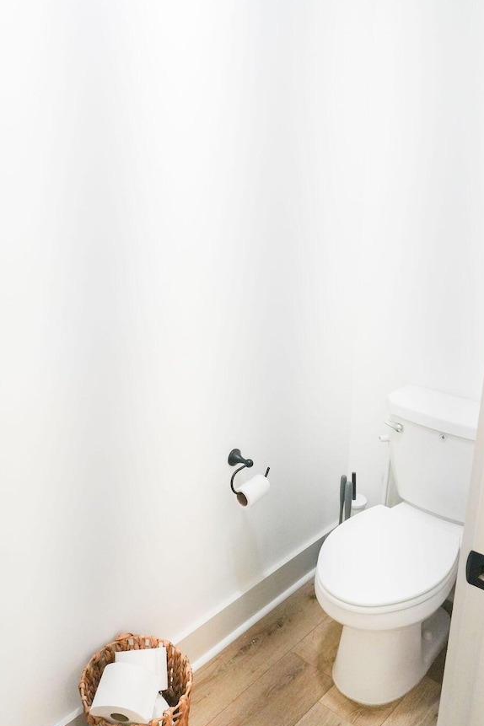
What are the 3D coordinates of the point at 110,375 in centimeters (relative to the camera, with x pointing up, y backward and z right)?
(-3, -139, -31)

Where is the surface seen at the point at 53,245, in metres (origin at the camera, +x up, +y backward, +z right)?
(0.24, -1.22, -0.39)

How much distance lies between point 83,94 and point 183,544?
1.19 m

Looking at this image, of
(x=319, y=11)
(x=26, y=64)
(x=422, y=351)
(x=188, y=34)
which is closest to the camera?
(x=26, y=64)

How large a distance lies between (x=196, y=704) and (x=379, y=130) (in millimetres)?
1891

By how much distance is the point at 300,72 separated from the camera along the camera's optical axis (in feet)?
5.50

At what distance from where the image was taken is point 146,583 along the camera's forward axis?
1614mm

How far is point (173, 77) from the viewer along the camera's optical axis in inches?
53.6

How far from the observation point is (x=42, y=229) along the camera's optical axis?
120 cm

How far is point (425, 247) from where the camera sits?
75.4 inches

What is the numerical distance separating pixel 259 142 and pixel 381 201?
0.58 m

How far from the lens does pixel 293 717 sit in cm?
166

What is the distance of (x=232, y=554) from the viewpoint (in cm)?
188

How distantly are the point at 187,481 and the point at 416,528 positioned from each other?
29.3 inches

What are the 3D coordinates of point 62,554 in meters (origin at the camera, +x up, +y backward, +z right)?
(-0.46, -1.39, -0.43)

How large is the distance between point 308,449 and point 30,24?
1.51m

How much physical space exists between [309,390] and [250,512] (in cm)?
46

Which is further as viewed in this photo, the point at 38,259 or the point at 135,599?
the point at 135,599

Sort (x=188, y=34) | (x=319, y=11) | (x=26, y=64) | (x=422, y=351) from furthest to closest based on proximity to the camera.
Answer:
(x=422, y=351), (x=319, y=11), (x=188, y=34), (x=26, y=64)

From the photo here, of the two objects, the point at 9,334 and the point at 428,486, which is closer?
the point at 9,334

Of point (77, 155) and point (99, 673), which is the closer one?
point (77, 155)

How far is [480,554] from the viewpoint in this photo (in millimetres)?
765

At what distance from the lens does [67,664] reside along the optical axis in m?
1.45
